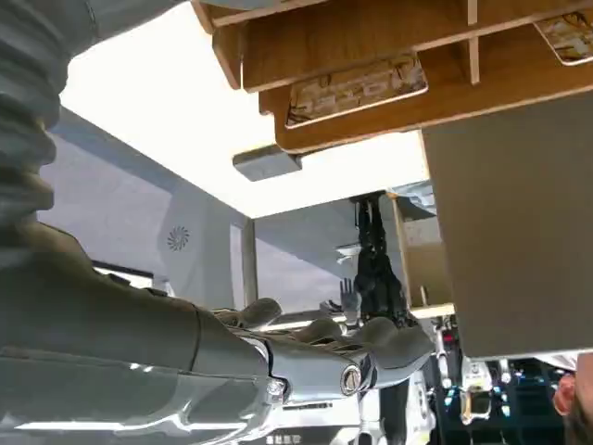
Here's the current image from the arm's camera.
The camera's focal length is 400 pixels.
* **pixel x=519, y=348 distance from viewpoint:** 23 cm
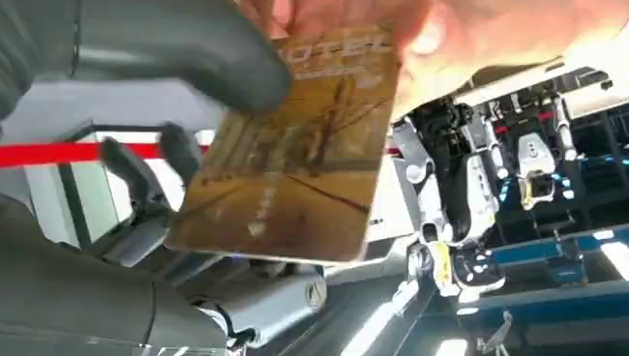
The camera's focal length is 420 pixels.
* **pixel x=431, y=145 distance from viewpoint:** 202 cm
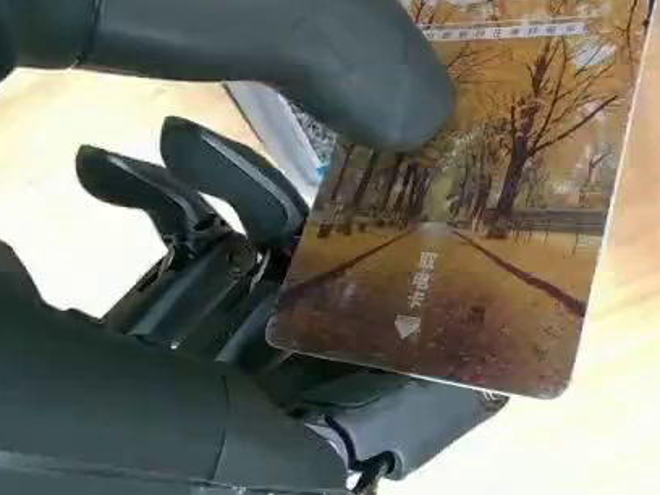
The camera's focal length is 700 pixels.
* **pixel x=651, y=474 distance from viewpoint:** 27 cm
